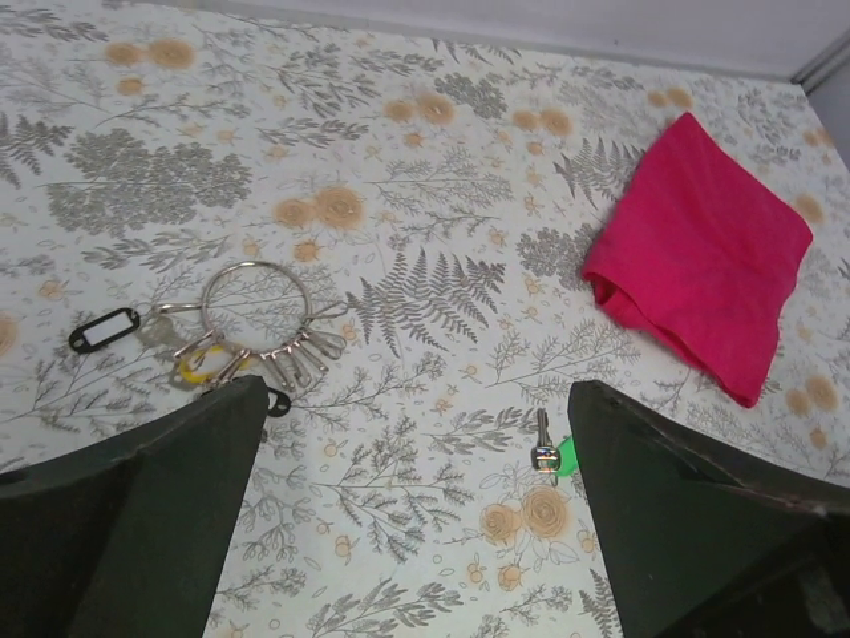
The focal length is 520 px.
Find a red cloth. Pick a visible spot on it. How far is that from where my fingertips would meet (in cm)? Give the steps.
Where the fingertips would meet: pixel (415, 391), depth ~ 14.9 cm
Red cloth: pixel (695, 259), depth ~ 53.3 cm
Forward = object depth - fingertip depth = 53.3 - 14.9 = 38.4 cm
Right of the fingertips ~ 28.1 cm
Down from the fingertips ~ -8.8 cm
Distance = sqrt(forward**2 + right**2 + down**2) = sqrt(38.4**2 + 28.1**2 + (-8.8)**2) = 48.4 cm
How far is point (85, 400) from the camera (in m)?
0.349
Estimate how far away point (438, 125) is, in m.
0.537
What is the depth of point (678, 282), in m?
0.512
